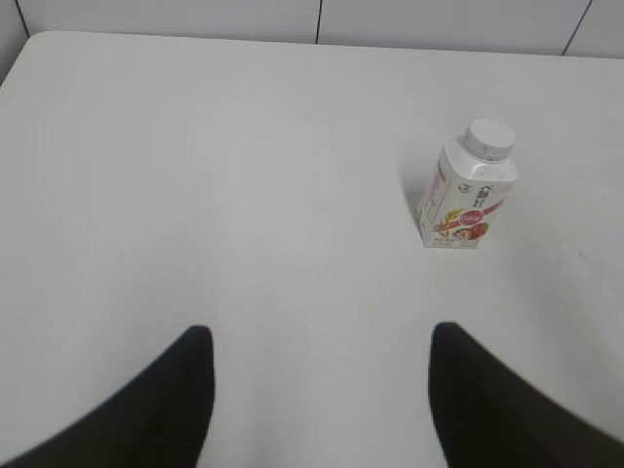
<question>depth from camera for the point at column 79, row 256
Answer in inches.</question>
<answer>Approx. 14.4 in.</answer>
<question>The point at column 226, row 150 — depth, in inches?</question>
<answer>Approx. 18.4 in.</answer>
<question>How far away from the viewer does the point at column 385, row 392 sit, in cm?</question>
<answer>Approx. 31.7 cm.</answer>
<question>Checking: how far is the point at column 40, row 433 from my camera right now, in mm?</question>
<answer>Approx. 280 mm.</answer>
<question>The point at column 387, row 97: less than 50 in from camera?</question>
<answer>Yes.</answer>
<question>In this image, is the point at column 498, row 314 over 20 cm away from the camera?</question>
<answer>Yes.</answer>
